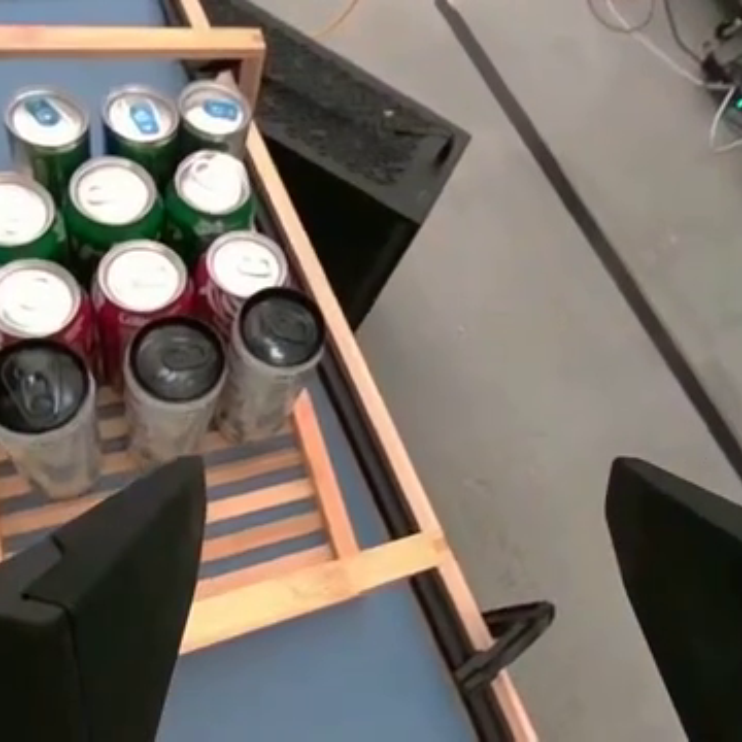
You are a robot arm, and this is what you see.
> If you want to line up with the silver can at (211, 102), is it a left or a right move?
left
> Looking at the wrist camera feed, what's the up/down separation between the silver can at (211, 102) and the gripper's pointing line? Use cm. Leave out the unit. Positive means down.
-7.1
> What's the lateral misalignment of the black-topped can at (174, 369) relative to the jaws? Use cm. Leave out the unit. Use signs: + is right.
-10.9
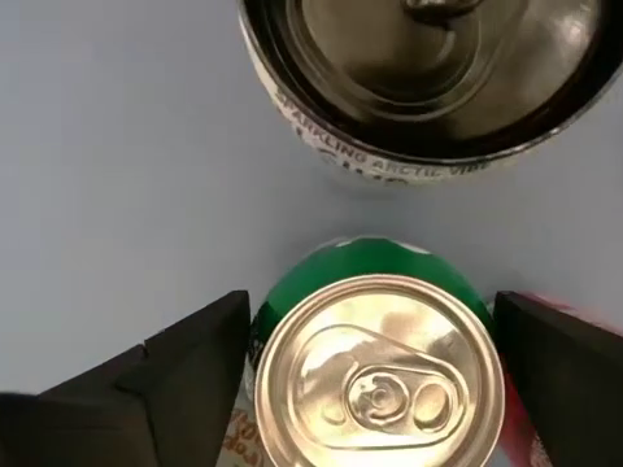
> Looking at the wrist camera feed, what's the up/down separation between the silver can at (380, 378) and the gripper's pointing line? Use cm. Leave out the unit. Count down as positive.
+0.2
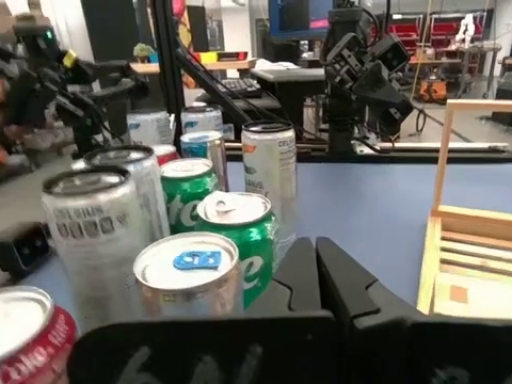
> Looking at the wrist camera feed, what's the up/down separation between the canned beverage at (187, 268) and the gripper's pointing line? Use cm. Leave out the unit. Count down as positive.
+3.9
